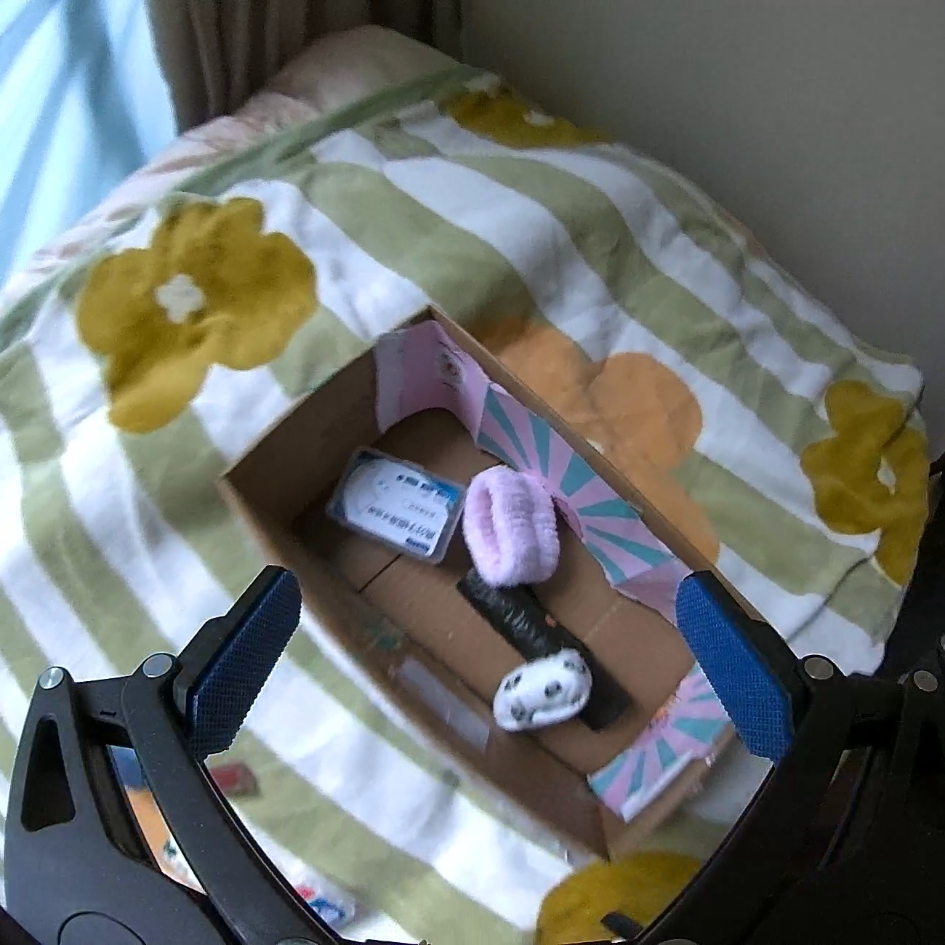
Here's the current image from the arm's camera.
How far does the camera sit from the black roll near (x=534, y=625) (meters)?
0.259
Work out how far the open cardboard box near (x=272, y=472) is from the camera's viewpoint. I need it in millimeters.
239
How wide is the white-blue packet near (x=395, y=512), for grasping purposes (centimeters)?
5.4
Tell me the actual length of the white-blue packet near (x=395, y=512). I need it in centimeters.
8.0
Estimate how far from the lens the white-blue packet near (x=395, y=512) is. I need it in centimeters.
27.0
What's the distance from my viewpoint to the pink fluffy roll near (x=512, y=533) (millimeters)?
263
